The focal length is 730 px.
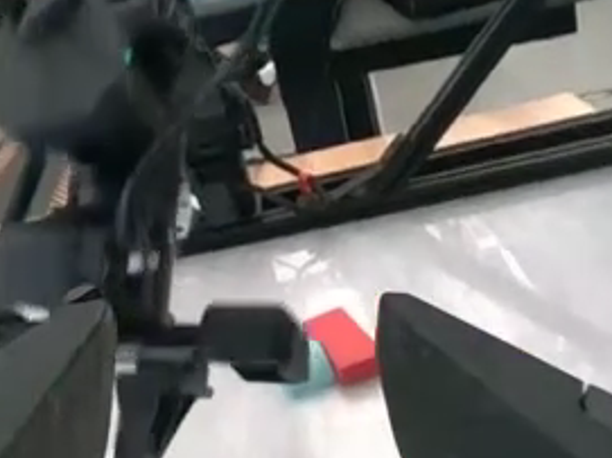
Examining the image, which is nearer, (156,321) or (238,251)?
(156,321)

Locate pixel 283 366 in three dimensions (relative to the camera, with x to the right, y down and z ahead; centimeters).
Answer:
(-1.1, 5.9, 31.8)

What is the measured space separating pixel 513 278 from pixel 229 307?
0.927 feet

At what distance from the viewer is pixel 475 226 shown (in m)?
0.616

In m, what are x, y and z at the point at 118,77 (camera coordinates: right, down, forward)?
(-0.076, -0.061, 0.285)

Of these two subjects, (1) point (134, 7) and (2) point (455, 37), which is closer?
(1) point (134, 7)

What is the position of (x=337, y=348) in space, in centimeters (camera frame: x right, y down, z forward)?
(1.8, 7.5, 47.7)

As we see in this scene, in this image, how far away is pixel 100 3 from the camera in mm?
297

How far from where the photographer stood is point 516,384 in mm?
80

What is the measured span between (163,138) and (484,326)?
26.8cm

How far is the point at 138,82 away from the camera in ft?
1.002

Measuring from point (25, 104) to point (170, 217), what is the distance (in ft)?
0.297

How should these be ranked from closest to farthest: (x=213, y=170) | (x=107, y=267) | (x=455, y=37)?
(x=107, y=267)
(x=213, y=170)
(x=455, y=37)

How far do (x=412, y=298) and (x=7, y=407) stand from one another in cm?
6.0

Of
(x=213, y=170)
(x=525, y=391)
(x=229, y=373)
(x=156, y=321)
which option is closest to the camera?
(x=525, y=391)

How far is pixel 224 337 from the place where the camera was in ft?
1.023

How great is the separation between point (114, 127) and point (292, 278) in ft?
1.055

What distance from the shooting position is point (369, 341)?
1.570 feet

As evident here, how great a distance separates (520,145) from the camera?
2.330ft

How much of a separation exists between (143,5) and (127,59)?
0.032 metres

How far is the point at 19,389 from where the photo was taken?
0.070 metres

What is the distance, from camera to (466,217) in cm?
62.9

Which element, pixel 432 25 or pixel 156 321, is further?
pixel 432 25
